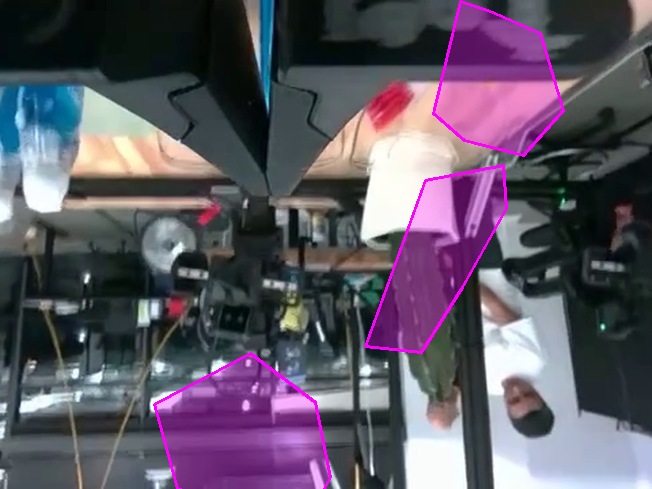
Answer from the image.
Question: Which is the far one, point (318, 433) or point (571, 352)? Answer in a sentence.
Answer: For point (318, 433) versus point (571, 352), the deeper object is point (318, 433).

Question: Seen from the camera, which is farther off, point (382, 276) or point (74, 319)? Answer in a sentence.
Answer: Checking point (382, 276) against point (74, 319), the farther from the camera turns out to be point (74, 319).

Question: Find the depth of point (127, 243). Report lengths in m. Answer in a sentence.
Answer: The scene depth at point (127, 243) is 4.94 metres.

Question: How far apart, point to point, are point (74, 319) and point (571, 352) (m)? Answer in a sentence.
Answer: A string stretched from point (74, 319) to point (571, 352) would measure 4.69 metres.

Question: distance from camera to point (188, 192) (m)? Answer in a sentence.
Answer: Point (188, 192) sits 0.79 metres from the camera.

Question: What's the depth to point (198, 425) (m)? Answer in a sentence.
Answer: The scene depth at point (198, 425) is 4.42 metres.

